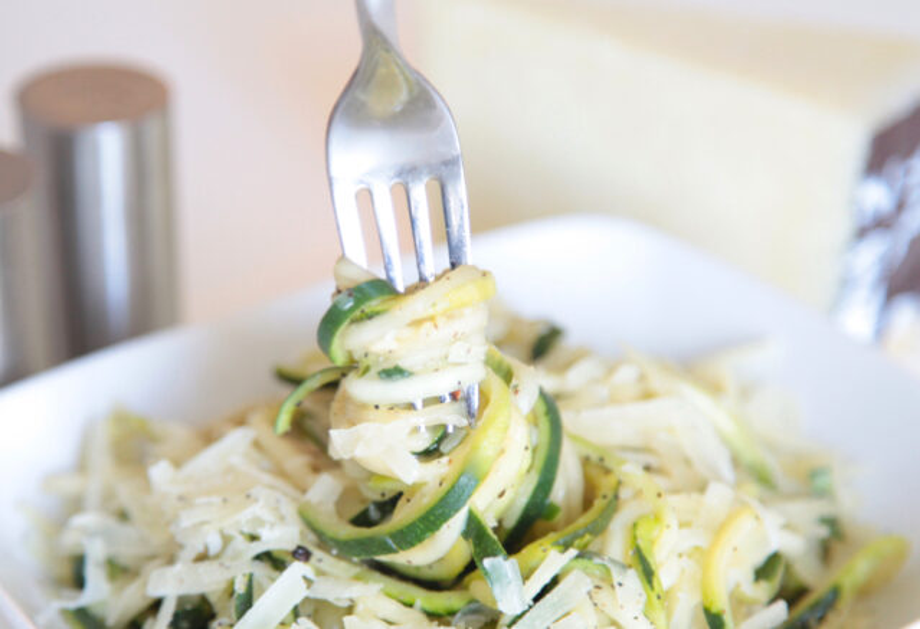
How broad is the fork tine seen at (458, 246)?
0.3 centimetres
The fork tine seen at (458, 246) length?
5.1 centimetres
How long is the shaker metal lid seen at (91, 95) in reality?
3.7 centimetres
